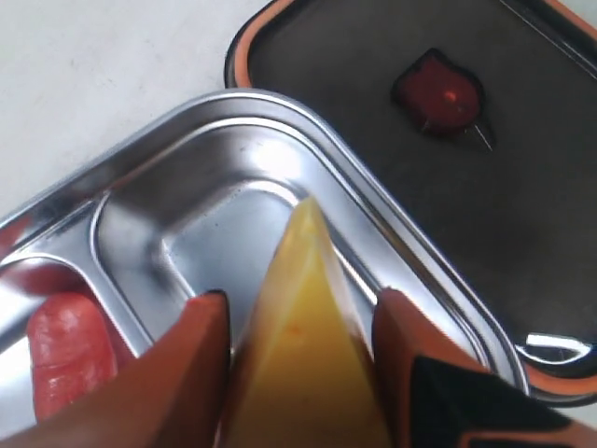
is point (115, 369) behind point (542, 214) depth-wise Nope.
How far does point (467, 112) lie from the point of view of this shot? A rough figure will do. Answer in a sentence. In camera coordinates, point (467, 112) has a depth of 21 centimeters.
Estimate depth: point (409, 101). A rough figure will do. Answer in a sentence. The camera is separated from point (409, 101) by 21 centimeters.
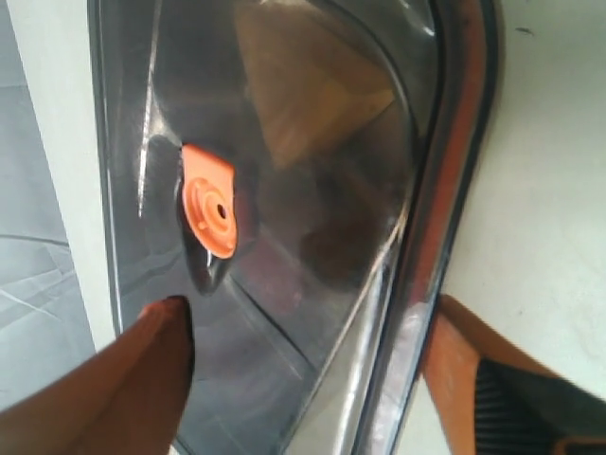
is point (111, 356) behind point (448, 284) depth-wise Nope.
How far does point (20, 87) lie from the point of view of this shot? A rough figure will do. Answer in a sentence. In camera coordinates, point (20, 87) has a depth of 58 centimeters.
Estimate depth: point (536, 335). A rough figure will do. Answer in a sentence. The camera is separated from point (536, 335) by 16 centimeters.
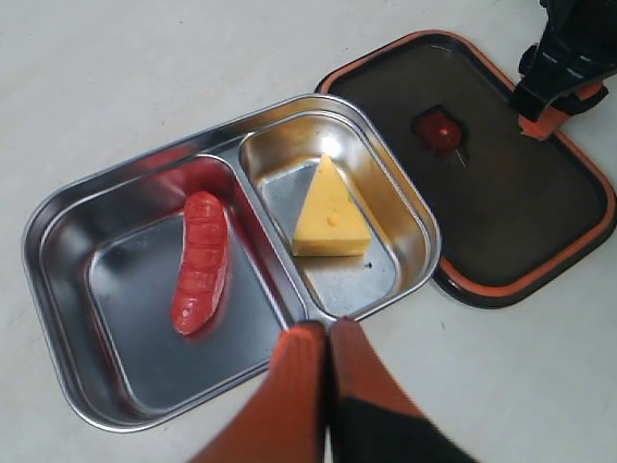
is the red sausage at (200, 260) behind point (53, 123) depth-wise Nope.
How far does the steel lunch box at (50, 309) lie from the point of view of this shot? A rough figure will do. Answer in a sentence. In camera coordinates, the steel lunch box at (50, 309) has a depth of 30 centimeters.
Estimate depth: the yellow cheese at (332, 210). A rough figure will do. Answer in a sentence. The camera is separated from the yellow cheese at (332, 210) by 35 centimeters.
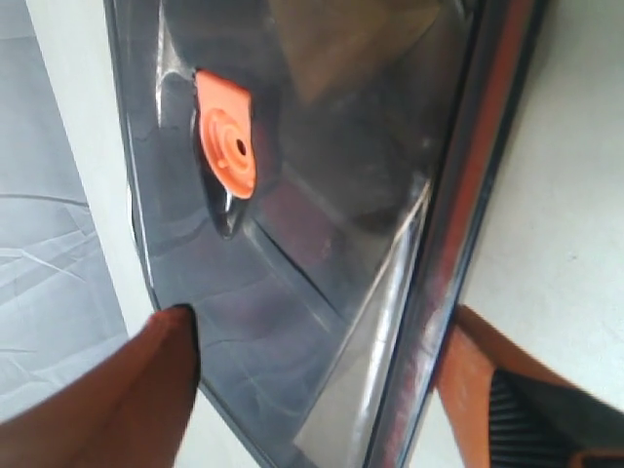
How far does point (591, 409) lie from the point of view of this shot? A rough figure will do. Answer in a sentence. In camera coordinates, point (591, 409) has a depth of 7 centimeters.
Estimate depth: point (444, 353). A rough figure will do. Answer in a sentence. The camera is separated from point (444, 353) by 11 centimeters.
